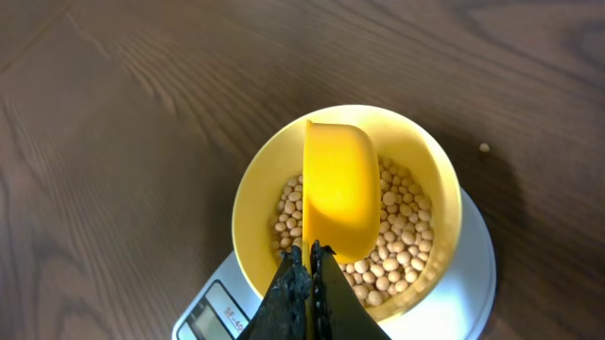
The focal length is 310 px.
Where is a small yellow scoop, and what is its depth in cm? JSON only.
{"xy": [341, 194], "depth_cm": 11.2}
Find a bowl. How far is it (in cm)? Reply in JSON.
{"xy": [404, 143], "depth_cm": 17.0}
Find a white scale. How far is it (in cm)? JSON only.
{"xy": [450, 315], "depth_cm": 15.8}
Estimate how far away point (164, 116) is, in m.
0.371
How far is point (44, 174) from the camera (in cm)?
41.1
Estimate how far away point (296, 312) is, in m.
0.069
